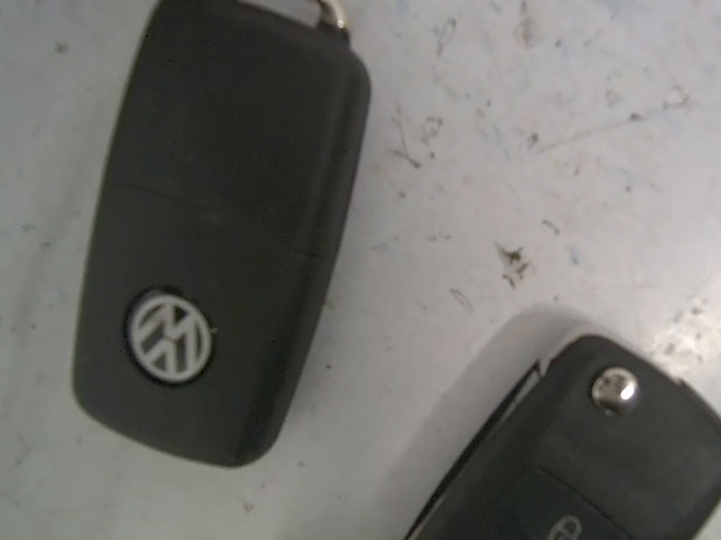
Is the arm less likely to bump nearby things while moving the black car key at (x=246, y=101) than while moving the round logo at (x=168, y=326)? No.
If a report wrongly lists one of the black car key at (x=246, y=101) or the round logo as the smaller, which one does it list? The black car key.
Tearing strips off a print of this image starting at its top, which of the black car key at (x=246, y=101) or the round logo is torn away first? The black car key.
